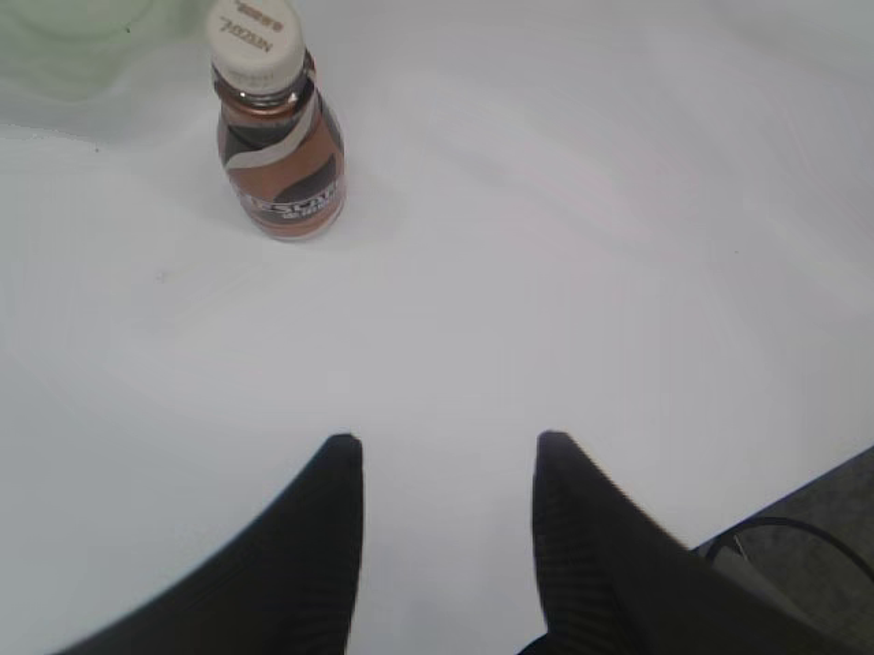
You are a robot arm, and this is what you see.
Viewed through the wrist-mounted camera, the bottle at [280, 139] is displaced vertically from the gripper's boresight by 3.7 centimetres up.
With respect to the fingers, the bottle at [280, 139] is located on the left.
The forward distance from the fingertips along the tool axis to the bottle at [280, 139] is 18.2 centimetres.
